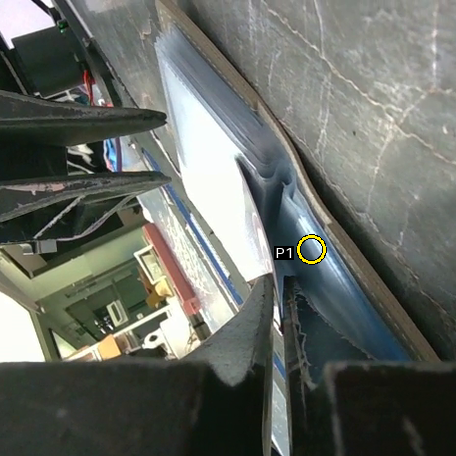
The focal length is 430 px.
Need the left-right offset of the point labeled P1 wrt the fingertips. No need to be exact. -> right 0.01 m
